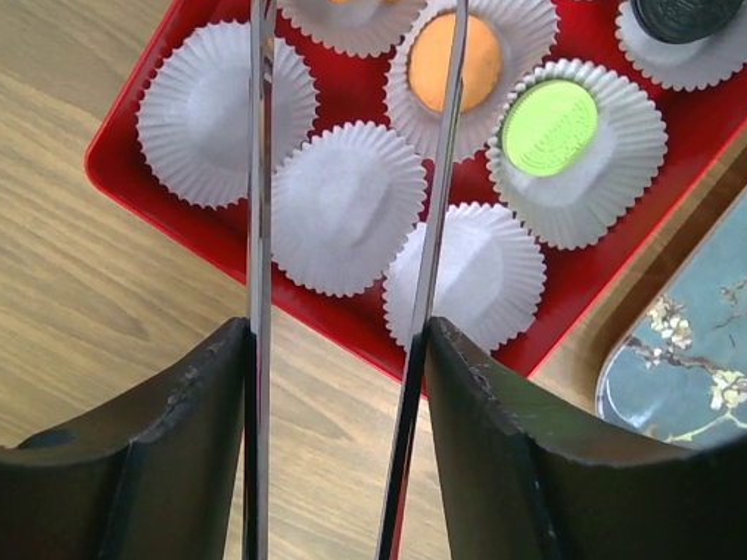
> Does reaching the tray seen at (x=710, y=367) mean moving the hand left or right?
Pretty sure it's right.
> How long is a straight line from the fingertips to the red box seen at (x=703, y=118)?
Distance is 19.9cm.
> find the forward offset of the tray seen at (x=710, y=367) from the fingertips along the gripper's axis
Close to 6.9cm.
